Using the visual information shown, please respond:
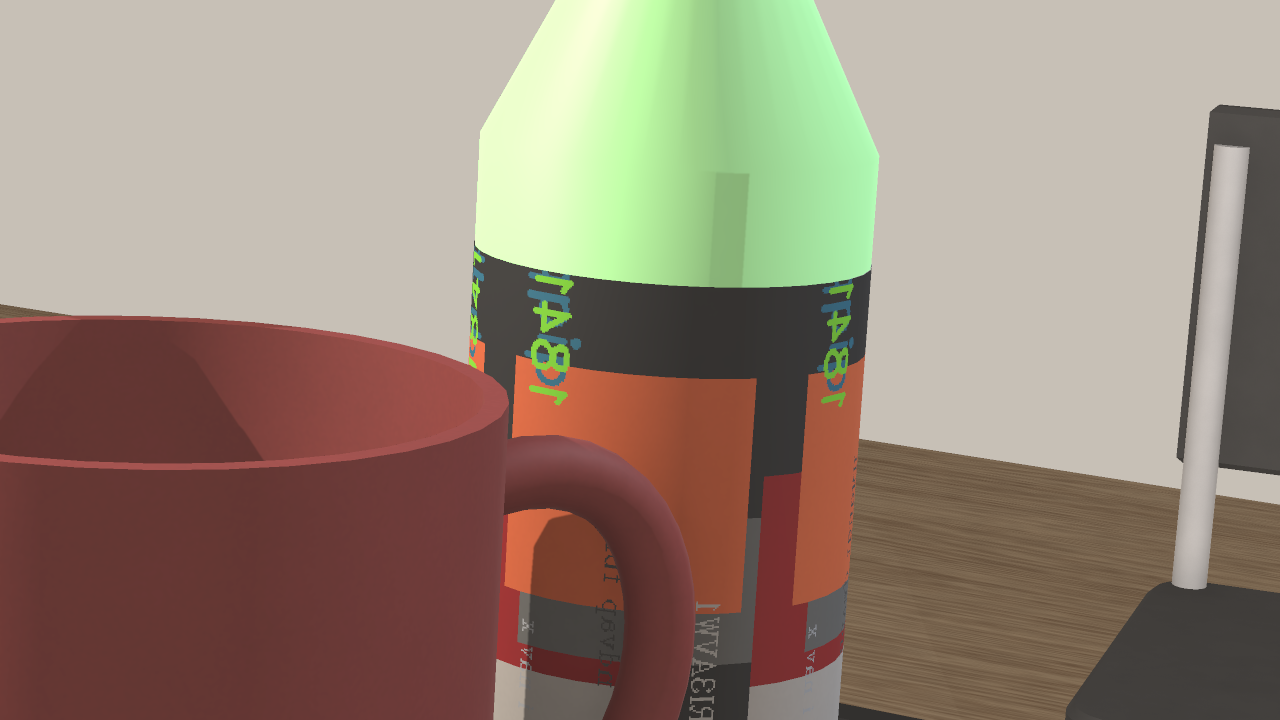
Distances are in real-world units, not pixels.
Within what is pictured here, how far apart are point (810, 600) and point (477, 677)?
0.08m

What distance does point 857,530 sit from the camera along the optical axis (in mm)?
4295

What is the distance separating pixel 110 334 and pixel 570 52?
7.5cm

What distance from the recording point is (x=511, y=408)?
1.337 feet

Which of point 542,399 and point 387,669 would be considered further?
point 542,399

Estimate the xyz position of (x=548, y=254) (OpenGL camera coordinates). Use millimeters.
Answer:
(-13, 15, -399)

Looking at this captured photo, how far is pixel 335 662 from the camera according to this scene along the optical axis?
32.2 centimetres

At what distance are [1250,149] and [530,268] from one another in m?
1.92

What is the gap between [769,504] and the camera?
1.327 ft

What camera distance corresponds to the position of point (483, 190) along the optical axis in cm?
41.2

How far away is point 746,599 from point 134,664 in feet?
0.38

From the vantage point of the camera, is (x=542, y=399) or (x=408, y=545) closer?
(x=408, y=545)

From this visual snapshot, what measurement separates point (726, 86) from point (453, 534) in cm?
9.1

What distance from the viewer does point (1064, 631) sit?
382.3 cm

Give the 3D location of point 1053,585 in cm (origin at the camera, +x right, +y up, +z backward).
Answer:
(58.7, -32.0, -405.0)

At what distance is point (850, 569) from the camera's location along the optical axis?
13.359 ft

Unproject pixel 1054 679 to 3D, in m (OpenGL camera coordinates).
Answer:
(0.524, -0.404, -3.607)

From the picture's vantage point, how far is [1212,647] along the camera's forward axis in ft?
7.05

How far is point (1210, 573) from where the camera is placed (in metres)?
4.17

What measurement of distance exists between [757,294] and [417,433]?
52 mm
